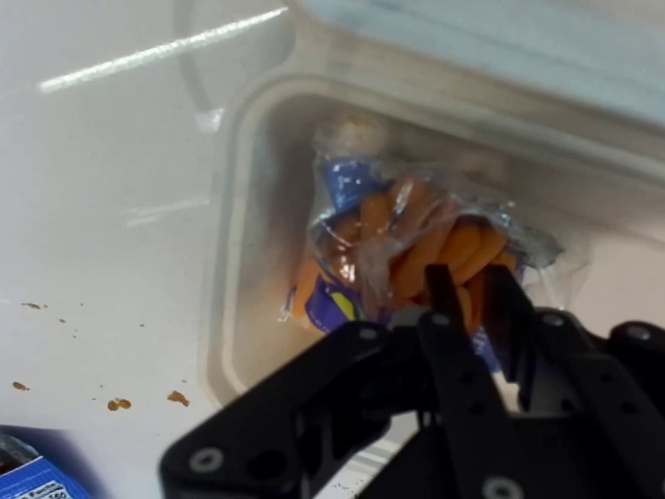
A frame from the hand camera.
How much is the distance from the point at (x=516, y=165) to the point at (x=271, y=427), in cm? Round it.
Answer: 13 cm
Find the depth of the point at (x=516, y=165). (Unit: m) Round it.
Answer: 0.17 m
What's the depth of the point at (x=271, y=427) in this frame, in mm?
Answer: 91 mm
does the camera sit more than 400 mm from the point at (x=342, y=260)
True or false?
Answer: False
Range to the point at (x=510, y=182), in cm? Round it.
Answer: 18 cm
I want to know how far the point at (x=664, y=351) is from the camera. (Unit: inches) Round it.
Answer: 4 in
